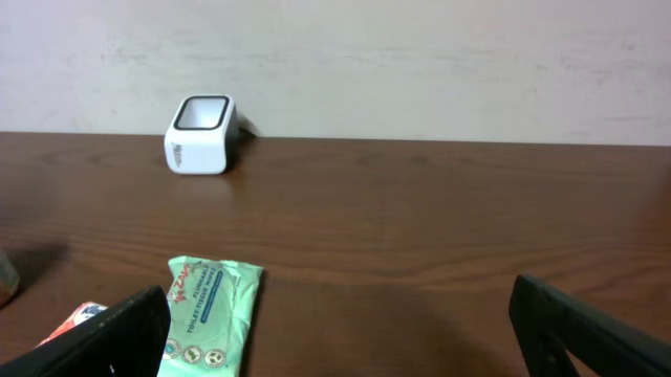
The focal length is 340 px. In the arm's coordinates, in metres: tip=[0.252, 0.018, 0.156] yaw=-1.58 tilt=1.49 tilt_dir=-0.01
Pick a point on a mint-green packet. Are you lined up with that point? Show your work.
Mint-green packet: pixel (213, 288)
Where the gripper would land if lowered vertically: below the picture
Error right in the picture ≈ -0.096 m
Error up in the picture ≈ 0.130 m
Picture right, in the arm's axes = (cos(yaw), sin(yaw)) = (cos(-1.58), sin(-1.58)) = (-0.009, -1.000)
Picture up, in the arm's axes = (-sin(yaw), cos(yaw)) = (1.000, -0.009)
Move = error right × picture right + error up × picture up = -0.096 × (-0.009, -1.000) + 0.130 × (1.000, -0.009) = (0.131, 0.095) m
Goal = tip + move = (0.252, 0.018) + (0.131, 0.095) = (0.383, 0.113) m
Length of the move = √(0.131² + 0.095²) = 0.162 m
Lined up (within 0.02 m)? 0.162 ≥ 0.02, so no
